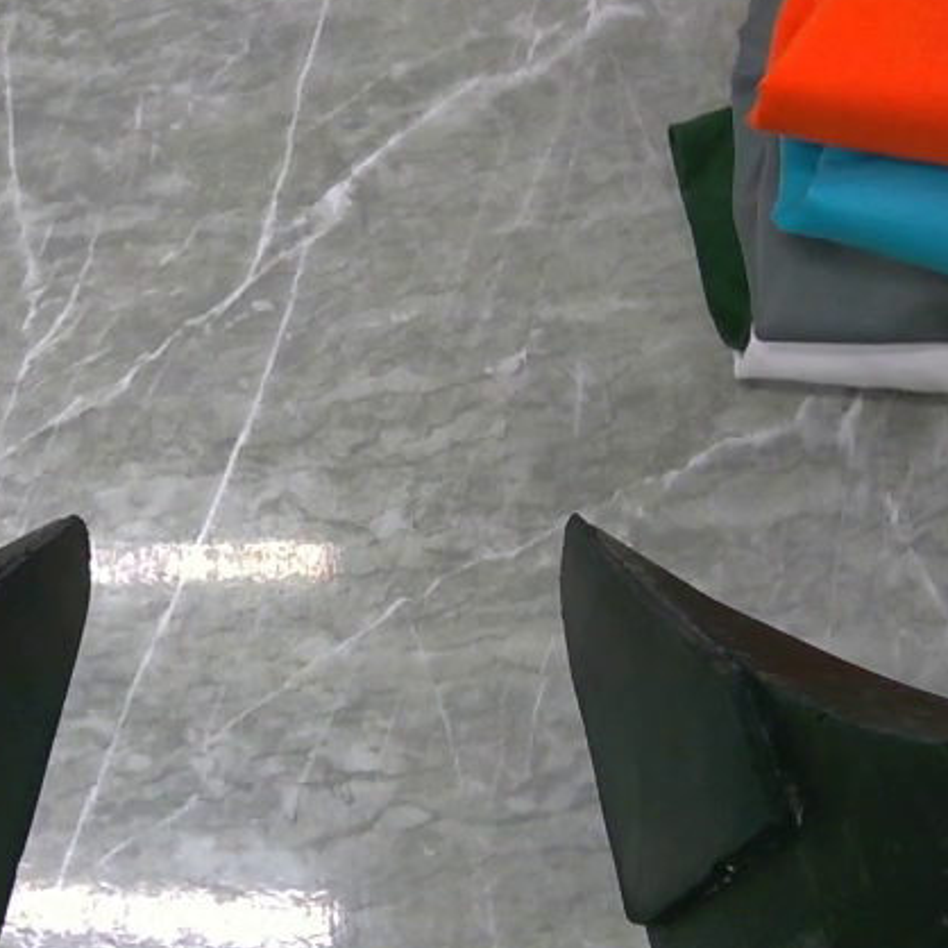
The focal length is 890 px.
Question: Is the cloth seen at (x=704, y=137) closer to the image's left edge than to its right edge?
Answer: No

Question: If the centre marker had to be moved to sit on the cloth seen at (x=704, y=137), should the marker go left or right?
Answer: Right

